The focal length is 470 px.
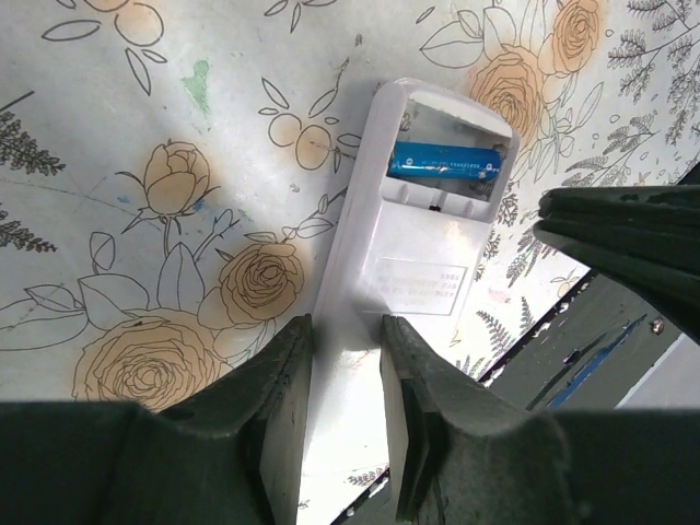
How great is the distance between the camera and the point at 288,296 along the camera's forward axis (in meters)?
0.149

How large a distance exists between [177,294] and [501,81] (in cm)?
12.8

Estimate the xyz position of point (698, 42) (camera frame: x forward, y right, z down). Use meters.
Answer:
(0.216, 0.163, -0.103)

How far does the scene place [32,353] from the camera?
0.382 feet

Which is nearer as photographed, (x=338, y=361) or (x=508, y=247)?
(x=338, y=361)

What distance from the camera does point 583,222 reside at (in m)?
0.102

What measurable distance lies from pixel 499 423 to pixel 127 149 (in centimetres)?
10.0

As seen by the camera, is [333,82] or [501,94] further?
[501,94]

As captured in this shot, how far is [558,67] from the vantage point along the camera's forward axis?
175mm

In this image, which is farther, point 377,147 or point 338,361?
point 338,361

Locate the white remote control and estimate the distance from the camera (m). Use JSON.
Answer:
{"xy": [408, 273], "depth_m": 0.148}

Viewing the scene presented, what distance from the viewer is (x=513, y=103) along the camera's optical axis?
0.556 feet

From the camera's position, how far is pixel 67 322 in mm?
118

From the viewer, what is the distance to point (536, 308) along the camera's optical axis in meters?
0.223

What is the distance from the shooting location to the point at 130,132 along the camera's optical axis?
111 millimetres

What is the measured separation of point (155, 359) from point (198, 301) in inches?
0.80

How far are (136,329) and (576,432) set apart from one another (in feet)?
0.397

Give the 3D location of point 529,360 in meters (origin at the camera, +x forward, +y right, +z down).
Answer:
(0.235, 0.091, 0.050)
